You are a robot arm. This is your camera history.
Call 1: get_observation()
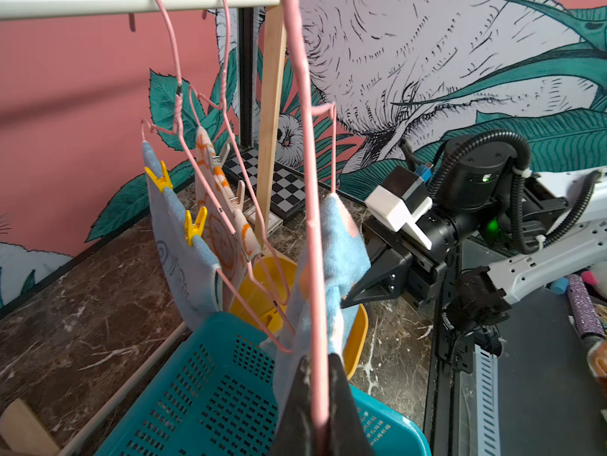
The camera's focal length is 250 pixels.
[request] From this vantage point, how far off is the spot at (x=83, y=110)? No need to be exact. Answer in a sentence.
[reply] The z-distance from the camera to the spot at (x=83, y=110) is 19 in.
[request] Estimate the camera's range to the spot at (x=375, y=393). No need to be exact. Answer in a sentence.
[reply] Along the camera's viewing axis, the spot at (x=375, y=393) is 18 in out.
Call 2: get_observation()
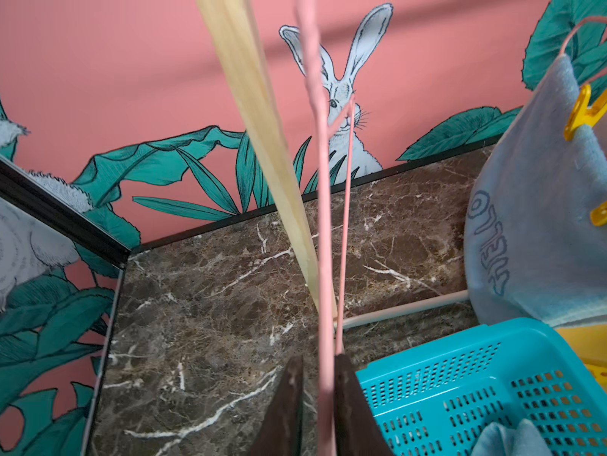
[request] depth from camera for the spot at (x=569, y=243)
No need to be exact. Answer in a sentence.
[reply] The camera depth at the spot at (x=569, y=243) is 9 in.
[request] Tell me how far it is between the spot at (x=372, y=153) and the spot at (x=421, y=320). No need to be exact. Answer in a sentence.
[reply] A string stretched from the spot at (x=372, y=153) to the spot at (x=421, y=320) would measure 13 in.
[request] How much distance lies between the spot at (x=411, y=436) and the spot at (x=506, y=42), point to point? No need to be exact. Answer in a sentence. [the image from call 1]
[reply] The real-world distance between the spot at (x=411, y=436) and the spot at (x=506, y=42) is approximately 27 in.
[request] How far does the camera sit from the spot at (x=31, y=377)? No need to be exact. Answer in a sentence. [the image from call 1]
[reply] Seen from the camera, the spot at (x=31, y=377) lies at a depth of 16 in.
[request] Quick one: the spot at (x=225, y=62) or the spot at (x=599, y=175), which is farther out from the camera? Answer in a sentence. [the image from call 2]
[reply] Comparing the spot at (x=225, y=62) and the spot at (x=599, y=175), the more distant object is the spot at (x=599, y=175).
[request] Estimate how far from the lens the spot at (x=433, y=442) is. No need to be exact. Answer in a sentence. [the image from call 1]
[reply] From the look of it, the spot at (x=433, y=442) is 17 in from the camera.
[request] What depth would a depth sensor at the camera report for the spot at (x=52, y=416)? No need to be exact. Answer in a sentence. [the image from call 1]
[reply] The spot at (x=52, y=416) appears at a camera distance of 15 in.
